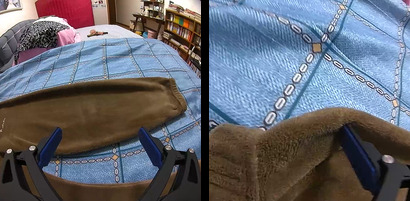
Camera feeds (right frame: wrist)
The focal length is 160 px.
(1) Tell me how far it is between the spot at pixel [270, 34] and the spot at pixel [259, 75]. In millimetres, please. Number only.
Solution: 51
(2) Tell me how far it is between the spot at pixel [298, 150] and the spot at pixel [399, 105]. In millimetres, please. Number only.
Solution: 180
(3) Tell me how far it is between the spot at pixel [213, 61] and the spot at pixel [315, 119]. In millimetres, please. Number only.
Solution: 111
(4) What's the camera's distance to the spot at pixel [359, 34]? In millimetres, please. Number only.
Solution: 218
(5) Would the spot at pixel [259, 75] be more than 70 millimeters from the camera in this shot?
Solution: yes
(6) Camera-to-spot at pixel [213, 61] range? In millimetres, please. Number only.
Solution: 128
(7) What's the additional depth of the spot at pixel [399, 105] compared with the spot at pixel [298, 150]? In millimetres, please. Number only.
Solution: 116
